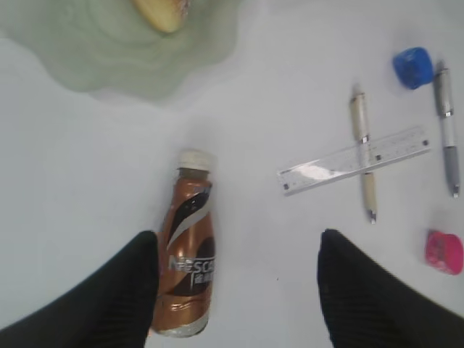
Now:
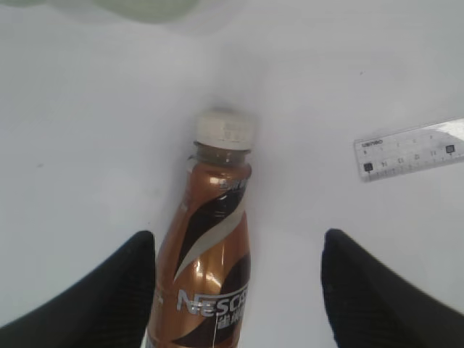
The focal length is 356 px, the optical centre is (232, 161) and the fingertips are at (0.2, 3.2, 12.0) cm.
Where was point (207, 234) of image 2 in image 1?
[187, 219]
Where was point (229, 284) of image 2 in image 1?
[201, 252]
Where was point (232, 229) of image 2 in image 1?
[202, 217]
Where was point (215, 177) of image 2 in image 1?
[190, 185]
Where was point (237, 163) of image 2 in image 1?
[203, 178]
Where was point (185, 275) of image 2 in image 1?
[173, 246]
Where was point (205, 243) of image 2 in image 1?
[185, 225]
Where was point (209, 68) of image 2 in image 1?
[184, 129]
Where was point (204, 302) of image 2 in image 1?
[186, 263]
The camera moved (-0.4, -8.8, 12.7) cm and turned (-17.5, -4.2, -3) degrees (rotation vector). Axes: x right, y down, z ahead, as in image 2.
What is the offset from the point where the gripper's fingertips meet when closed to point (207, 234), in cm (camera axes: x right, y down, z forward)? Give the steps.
In image 1: (187, 219)
Lens distortion: small
Corrected for the turn = (187, 219) rotated by (17.5, 4.2, 3) degrees = (213, 108)
Shift in y = 108 - 234 = -126 px
Pixels from centre = 108 - 161 = -53 px
Depth = (focal length × move down - pixels from centre × move ahead) / shift = (356 × (-8.8) - (-53) × 12.7) / (-126) = (-3132.8 - (-673.1)) / (-126) = -2459.7 / (-126) = 19.5 cm
Right of the camera = (x - centre x) × depth / focal length = (207 - 232) × 19.5 / 356 = -1.4 cm
Down from the camera = (y - centre y) × depth / focal length = (234 - 161) × 19.5 / 356 = 4.0 cm
From the fingertips = (right, down, depth) - fingertips = (-1.4, 4.0, 19.5) - (0.2, 3.2, 12.0) = (-1.6, 0.8, 7.5) cm
Would closing now pinch that exact spot? no
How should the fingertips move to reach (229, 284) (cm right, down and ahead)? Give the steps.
In image 1: (201, 252)
Lens distortion: small
Corrected for the turn = (201, 252) rotated by (17.5, 4.2, 3) degrees = (226, 140)
Shift in y = 140 - 284 = -144 px
Pixels from centre = 140 - 161 = -21 px
Depth = (focal length × move down - pixels from centre × move ahead) / shift = (356 × (-8.8) - (-21) × 12.7) / (-144) = (-3132.8 - (-266.7)) / (-144) = -2866.1 / (-144) = 19.9 cm
Right of the camera = (x - centre x) × depth / focal length = (229 - 232) × 19.9 / 356 = -0.2 cm
Down from the camera = (y - centre y) × depth / focal length = (284 - 161) × 19.9 / 356 = 6.9 cm
From the fingertips = (right, down, depth) - fingertips = (-0.2, 6.9, 19.9) - (0.2, 3.2, 12.0) = (-0.4, 3.7, 7.9) cm
Would closing now pinch that exact spot? no
